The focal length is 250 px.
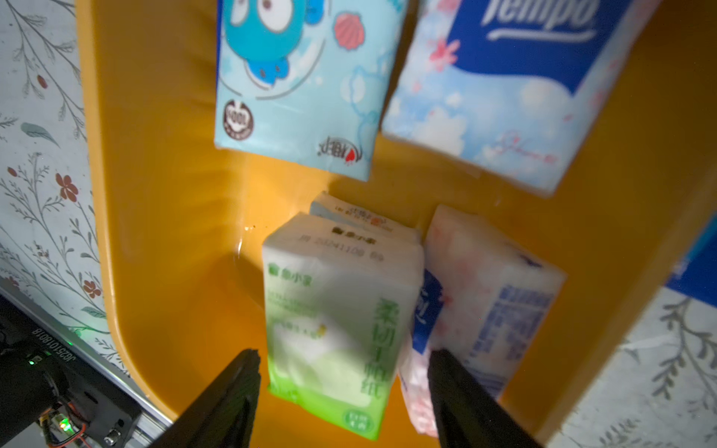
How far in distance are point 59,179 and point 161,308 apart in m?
0.15

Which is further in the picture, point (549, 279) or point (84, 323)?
point (84, 323)

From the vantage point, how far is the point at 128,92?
0.275 feet

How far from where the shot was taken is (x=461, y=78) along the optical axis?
0.207 feet

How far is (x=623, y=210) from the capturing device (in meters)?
0.06

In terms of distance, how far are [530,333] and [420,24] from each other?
0.282ft

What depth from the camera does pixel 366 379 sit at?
0.303ft

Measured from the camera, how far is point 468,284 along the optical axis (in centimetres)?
8.0

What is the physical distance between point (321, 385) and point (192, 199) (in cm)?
9.7

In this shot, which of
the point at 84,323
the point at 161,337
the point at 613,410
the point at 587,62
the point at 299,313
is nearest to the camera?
the point at 587,62

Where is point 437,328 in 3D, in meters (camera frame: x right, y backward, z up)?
(0.032, -0.089, -0.036)

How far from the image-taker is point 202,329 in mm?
135

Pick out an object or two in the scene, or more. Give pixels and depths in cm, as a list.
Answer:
- green packet [329,310]: 8.7 cm

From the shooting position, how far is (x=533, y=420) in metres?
0.08

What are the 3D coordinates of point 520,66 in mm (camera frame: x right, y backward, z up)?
(41, -60, 34)

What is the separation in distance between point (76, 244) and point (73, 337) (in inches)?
3.68

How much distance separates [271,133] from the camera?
7.8 centimetres

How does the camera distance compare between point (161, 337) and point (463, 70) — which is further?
point (161, 337)
